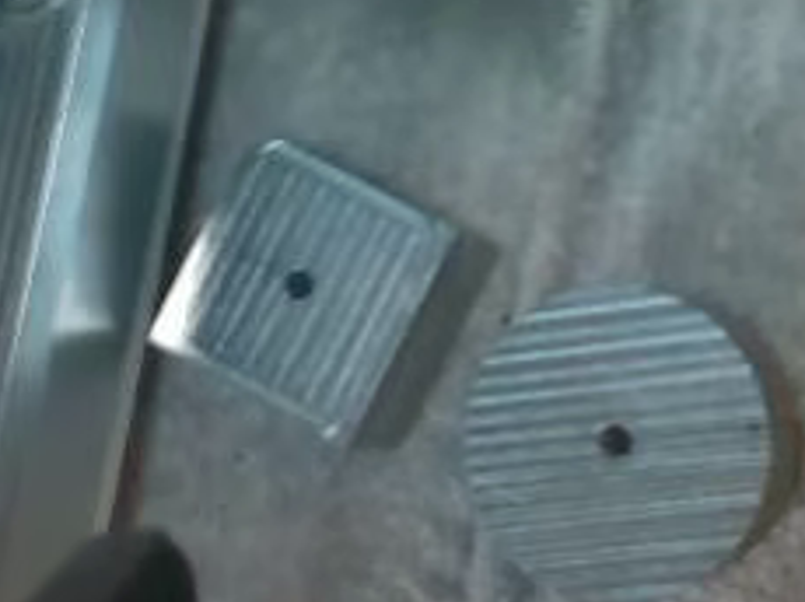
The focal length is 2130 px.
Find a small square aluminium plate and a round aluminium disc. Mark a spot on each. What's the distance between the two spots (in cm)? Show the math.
Small square aluminium plate: at (320, 288), depth ≈ 34.7 cm
Round aluminium disc: at (624, 435), depth ≈ 33.1 cm
Offset across the image ≈ 5.3 cm
Depth offset = 34.7 − 33.1 = 1.6 cm
Straight-line distance = √(offset across the image² + depth offset²) = √(5.3² + 1.6²) = 5.5 cm
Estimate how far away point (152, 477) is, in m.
0.380
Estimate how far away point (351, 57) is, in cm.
38.3
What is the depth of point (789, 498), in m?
0.349
